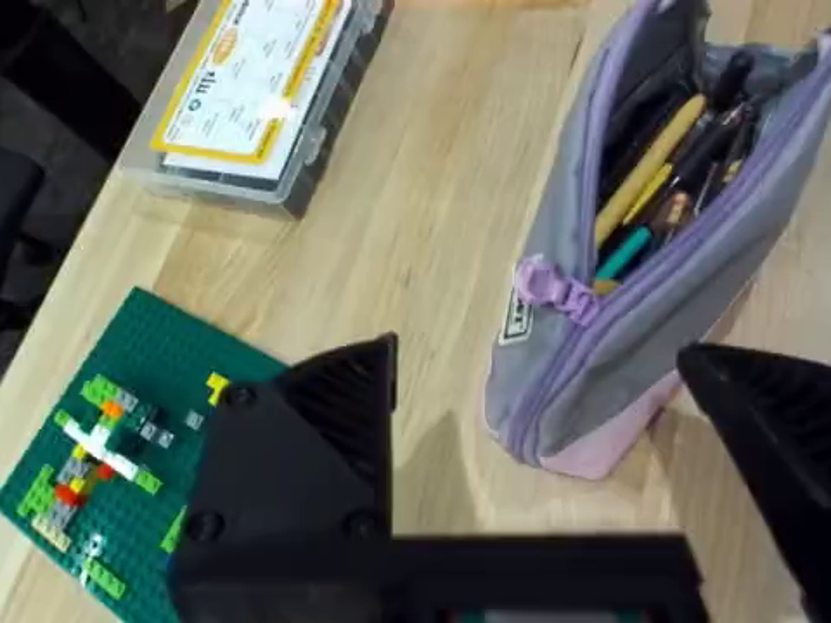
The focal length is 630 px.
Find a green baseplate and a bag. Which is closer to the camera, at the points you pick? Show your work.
Green baseplate: at (156, 353), depth ≈ 39.8 cm
Bag: at (584, 379), depth ≈ 25.1 cm
Depths: 25.1 < 39.8
Answer: bag
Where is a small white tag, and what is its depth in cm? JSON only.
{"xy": [518, 310], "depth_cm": 27.2}
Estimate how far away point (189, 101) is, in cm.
42.8
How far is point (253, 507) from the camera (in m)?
0.112
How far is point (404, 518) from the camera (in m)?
0.315
